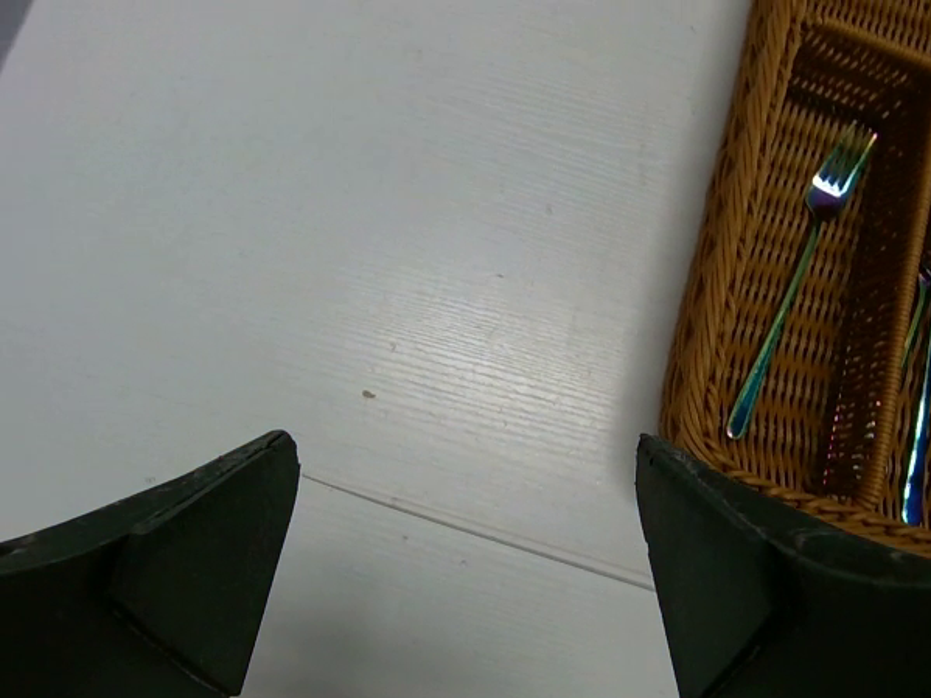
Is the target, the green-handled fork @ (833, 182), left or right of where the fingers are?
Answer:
right
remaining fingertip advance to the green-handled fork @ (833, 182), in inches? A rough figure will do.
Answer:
10
